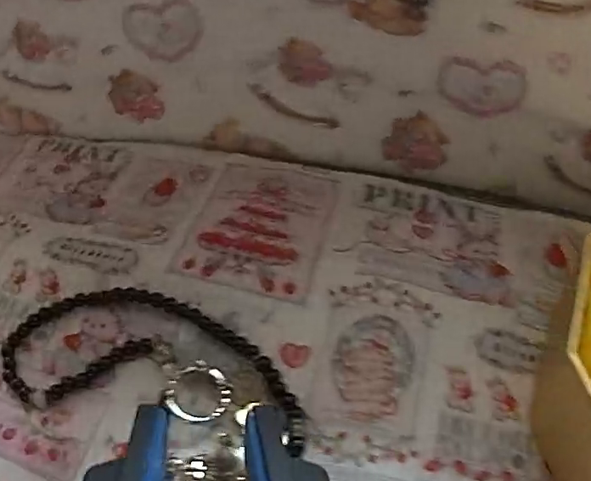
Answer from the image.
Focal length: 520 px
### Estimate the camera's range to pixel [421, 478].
0.142 metres

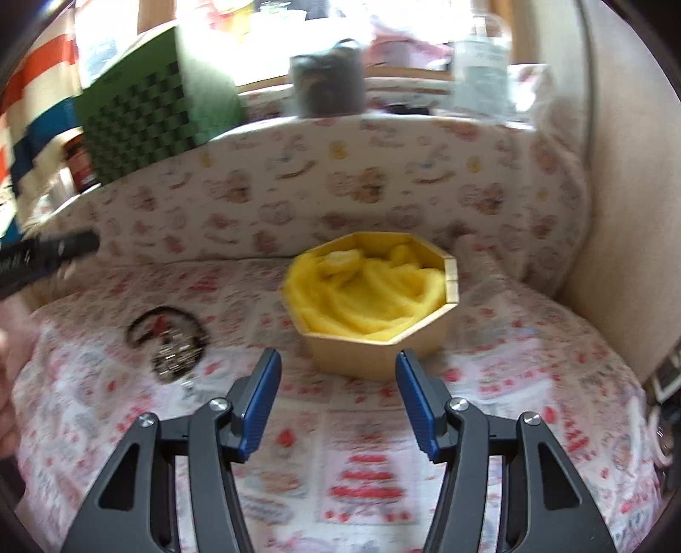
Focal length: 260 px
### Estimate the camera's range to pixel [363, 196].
0.241 metres

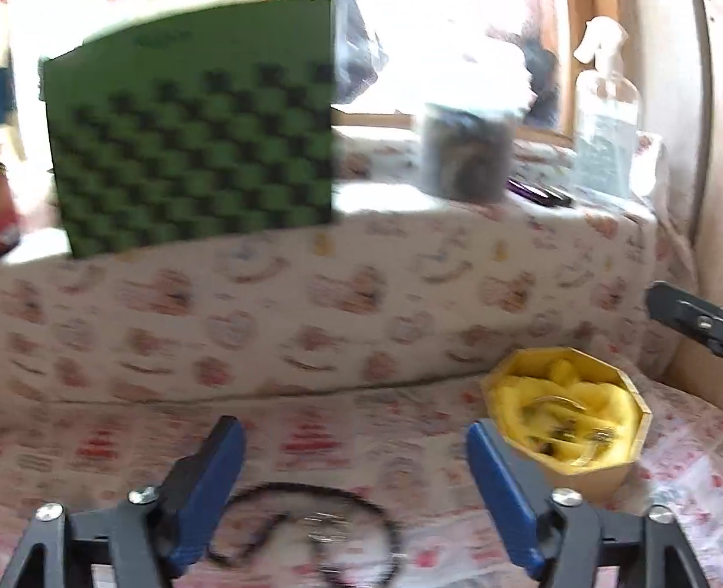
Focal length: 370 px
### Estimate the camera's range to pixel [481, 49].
0.366 metres

